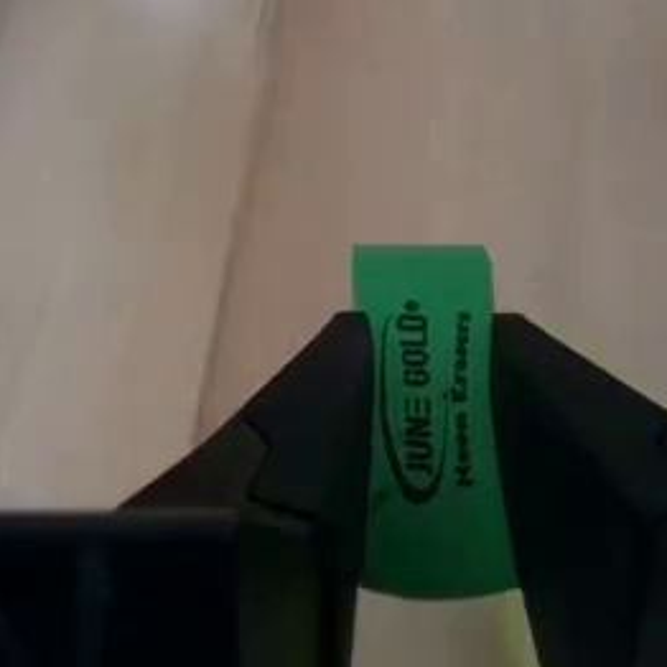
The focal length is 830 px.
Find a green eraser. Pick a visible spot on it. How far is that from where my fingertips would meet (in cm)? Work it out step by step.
Where the fingertips would meet: at (443, 364), depth: about 11.0 cm
Green eraser: at (421, 286), depth: about 11.7 cm
Forward = object depth - fingertip depth = 11.7 - 11.0 = 0.7 cm
Right of the fingertips: about -0.2 cm
Down from the fingertips: about -1.0 cm
Straight-line distance = sqrt(forward^2 + right^2 + down^2) = sqrt(0.7^2 + (-0.2)^2 + (-1.0)^2) = 1.2 cm
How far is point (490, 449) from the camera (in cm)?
10.2
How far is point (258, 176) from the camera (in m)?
0.195
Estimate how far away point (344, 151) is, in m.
0.190
